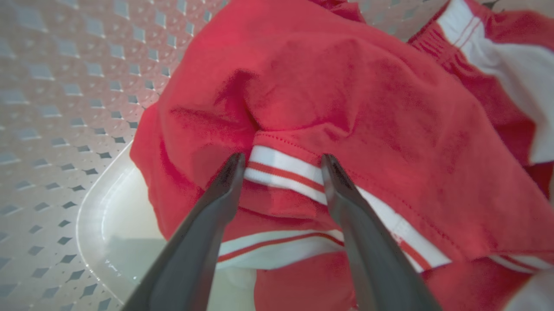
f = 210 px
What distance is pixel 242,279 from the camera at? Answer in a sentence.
The distance from the camera to pixel 242,279 comes out to 15.2 centimeters.
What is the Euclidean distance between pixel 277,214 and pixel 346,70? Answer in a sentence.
The straight-line distance between pixel 277,214 and pixel 346,70 is 7.4 centimeters.
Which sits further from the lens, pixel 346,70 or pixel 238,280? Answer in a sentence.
For pixel 238,280 versus pixel 346,70, the deeper object is pixel 238,280.
